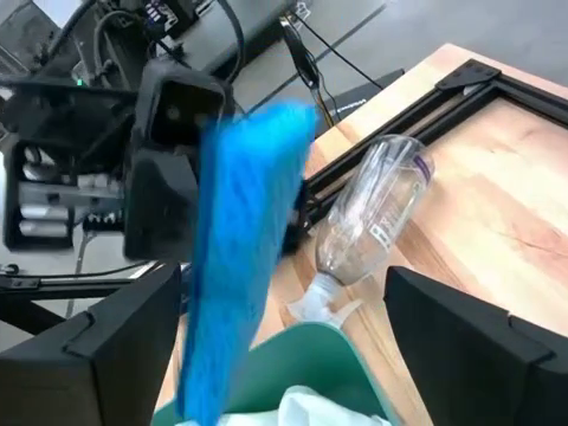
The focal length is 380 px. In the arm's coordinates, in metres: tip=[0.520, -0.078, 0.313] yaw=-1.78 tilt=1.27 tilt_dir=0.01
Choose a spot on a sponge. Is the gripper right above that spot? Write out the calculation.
Sponge: at (237, 255)
Spot straight below the gripper: (285, 278)
Gap right in the image ~ -0.007 m
Gap up in the image ~ 0.003 m
Image right, in the arm's axes = (cos(yaw), sin(yaw)) = (cos(-1.78), sin(-1.78)) = (-0.208, -0.978)
Image up, in the arm's axes = (-sin(yaw), cos(yaw)) = (0.978, -0.208)
Move = gap right * image right + gap up * image up = -0.007 * (-0.208, -0.978) + 0.003 * (0.978, -0.208) = (0.004, 0.006) m
Goal = tip + move = (0.520, -0.078) + (0.004, 0.006) = (0.524, -0.072) m
Distance to move = sqrt(0.004**2 + 0.006**2) = 0.007 m
Lined up (within 0.02 m)? 0.007 < 0.02, so yes
